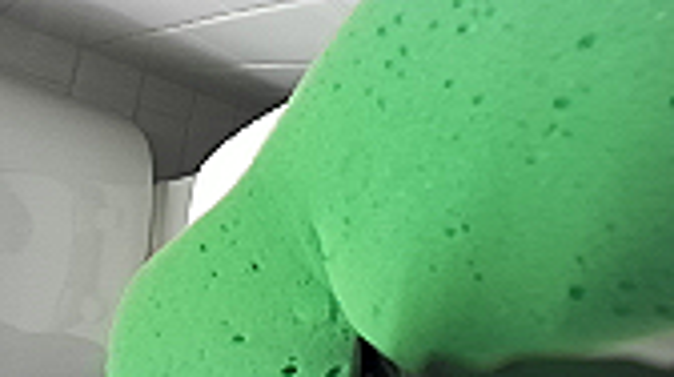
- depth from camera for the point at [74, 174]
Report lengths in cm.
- Measured from the camera, the point at [74, 174] is 31.9 centimetres away.
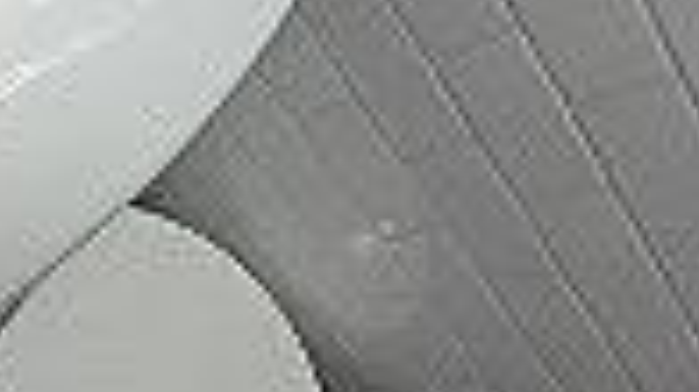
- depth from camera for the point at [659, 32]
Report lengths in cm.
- Measured from the camera, the point at [659, 32] is 41.2 centimetres away.
